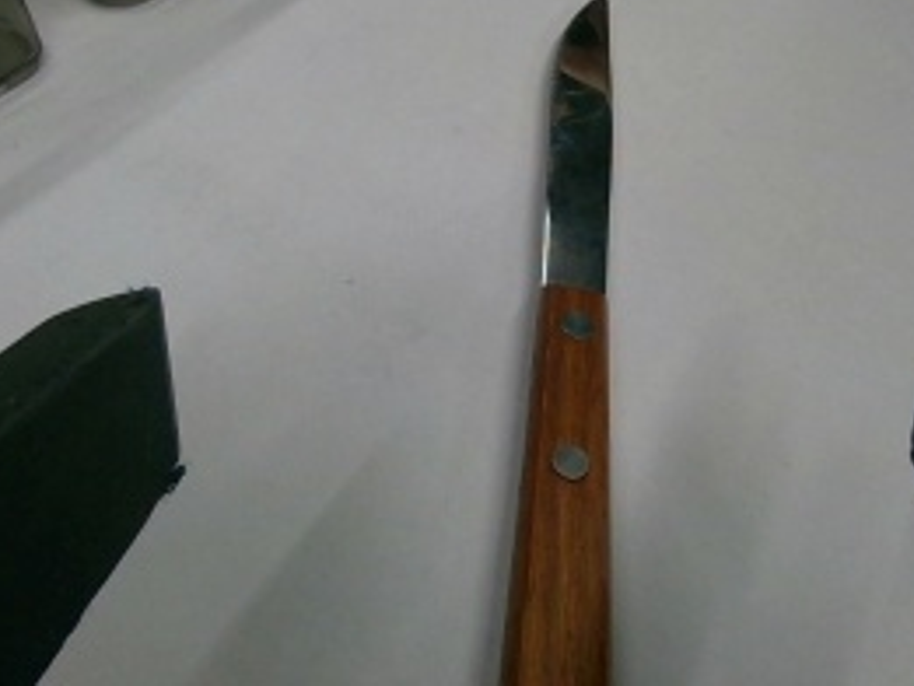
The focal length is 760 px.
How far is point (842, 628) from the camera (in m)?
0.12
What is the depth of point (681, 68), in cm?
21.0
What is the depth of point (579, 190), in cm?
16.9
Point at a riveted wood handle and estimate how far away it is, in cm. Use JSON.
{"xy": [544, 652], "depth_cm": 10.8}
